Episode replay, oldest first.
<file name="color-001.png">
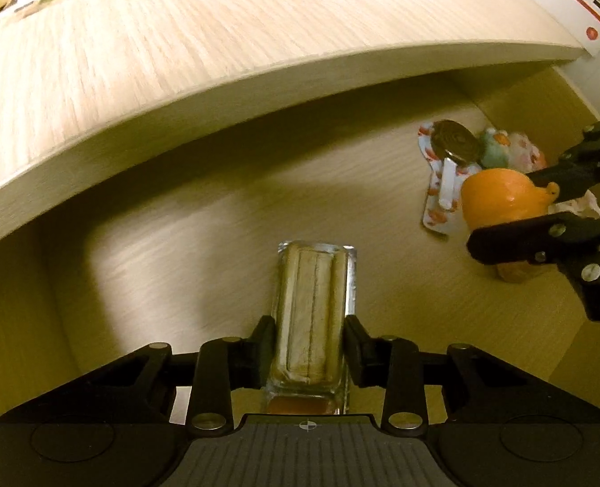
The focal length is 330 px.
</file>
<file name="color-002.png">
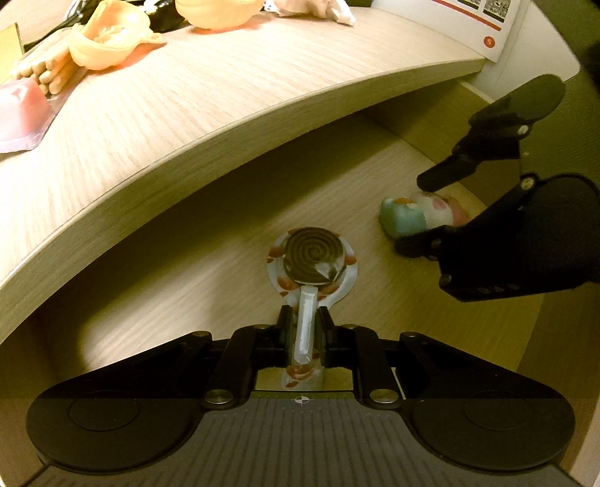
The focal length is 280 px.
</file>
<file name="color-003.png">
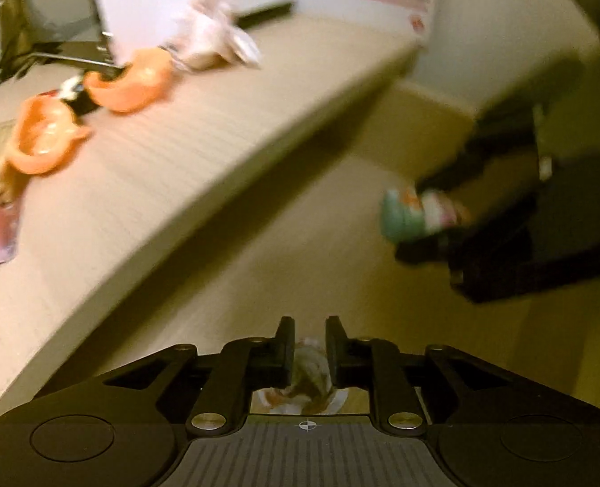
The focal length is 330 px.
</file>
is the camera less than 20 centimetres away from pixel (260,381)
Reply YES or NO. YES
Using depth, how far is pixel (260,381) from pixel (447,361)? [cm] 5 centimetres
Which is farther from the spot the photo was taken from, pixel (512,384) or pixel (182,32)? Pixel (182,32)
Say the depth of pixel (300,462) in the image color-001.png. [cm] 5 centimetres
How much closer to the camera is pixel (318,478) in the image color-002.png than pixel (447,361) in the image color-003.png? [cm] 4 centimetres
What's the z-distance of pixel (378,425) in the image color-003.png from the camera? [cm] 6 centimetres
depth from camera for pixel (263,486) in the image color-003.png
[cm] 4 centimetres
